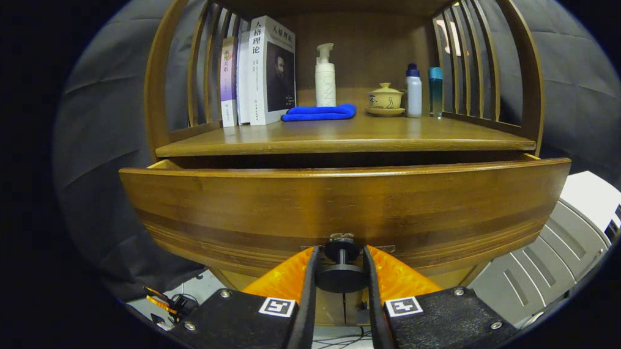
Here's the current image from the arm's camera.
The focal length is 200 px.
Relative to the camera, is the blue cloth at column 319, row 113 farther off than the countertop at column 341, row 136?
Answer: Yes.
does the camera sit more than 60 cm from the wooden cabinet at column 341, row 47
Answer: No.
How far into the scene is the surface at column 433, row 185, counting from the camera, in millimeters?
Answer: 104 mm.
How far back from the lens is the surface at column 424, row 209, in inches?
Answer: 4.4 in.
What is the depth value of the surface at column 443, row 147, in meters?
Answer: 0.164 m.
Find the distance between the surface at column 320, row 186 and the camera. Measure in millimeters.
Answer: 119 mm.
